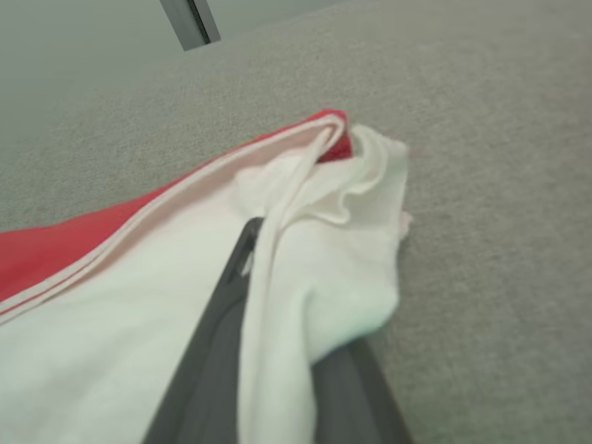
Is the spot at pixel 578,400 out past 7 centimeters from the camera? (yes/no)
Yes.
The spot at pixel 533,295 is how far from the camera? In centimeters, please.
11
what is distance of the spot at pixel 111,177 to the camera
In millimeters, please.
196
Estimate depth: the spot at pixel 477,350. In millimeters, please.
106
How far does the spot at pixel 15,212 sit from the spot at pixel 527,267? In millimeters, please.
243
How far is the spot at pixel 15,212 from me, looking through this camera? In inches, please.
8
